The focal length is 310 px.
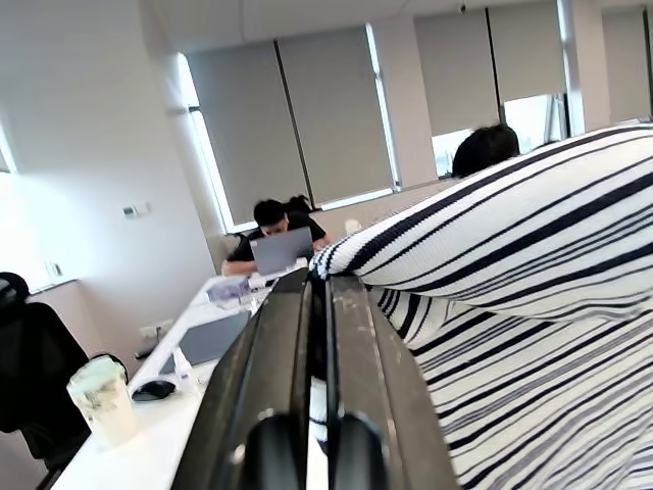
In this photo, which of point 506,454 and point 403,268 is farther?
point 506,454

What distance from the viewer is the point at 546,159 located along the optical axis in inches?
4.15

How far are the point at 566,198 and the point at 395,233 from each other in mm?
58

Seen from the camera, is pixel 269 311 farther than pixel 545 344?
No

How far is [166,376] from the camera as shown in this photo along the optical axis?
86.4 cm

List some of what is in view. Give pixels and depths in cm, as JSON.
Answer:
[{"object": "striped cloth", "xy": [531, 306], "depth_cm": 11.1}]

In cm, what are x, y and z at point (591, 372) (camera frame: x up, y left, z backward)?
(-4.7, -11.0, -12.9)

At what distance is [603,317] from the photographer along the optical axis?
0.393ft

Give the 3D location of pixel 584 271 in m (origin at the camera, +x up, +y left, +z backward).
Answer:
(-0.003, -0.087, -0.106)

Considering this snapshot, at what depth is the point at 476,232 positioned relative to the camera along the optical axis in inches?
3.83

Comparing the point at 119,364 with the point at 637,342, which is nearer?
the point at 637,342

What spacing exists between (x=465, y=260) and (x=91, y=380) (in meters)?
0.740

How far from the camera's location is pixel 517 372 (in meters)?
0.127

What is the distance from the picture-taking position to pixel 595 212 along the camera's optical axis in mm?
100

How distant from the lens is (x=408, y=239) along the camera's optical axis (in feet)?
0.309

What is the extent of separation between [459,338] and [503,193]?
0.056m

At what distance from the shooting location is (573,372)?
0.129 meters

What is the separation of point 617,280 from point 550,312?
0.079ft
